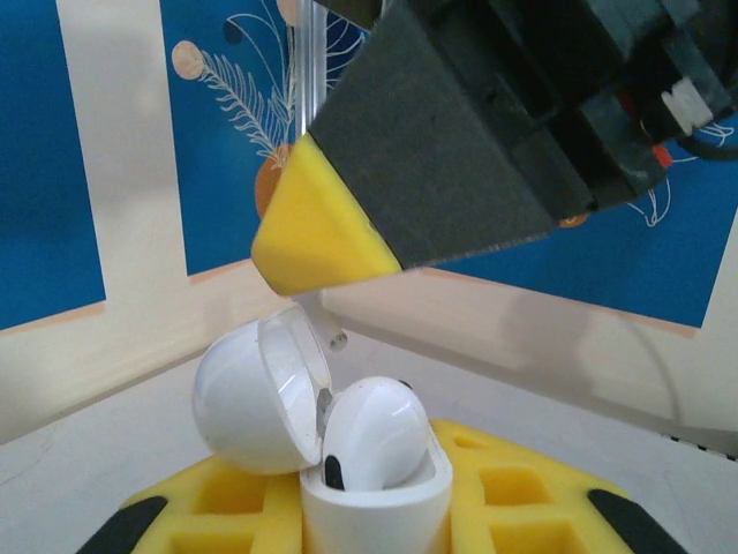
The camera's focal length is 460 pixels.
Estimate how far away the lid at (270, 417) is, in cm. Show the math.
True size ≈ 2.0 cm
Edges: (236, 329), (291, 471)
Size in the image = √((291 − 236)² + (471 − 329)²) = 152 px
Distance from the camera = focal length × true size / size in the image = 460 × 2.0 / 152 = 6.1 cm
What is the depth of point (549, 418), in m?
0.596
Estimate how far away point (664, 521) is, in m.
0.445
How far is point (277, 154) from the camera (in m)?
0.806
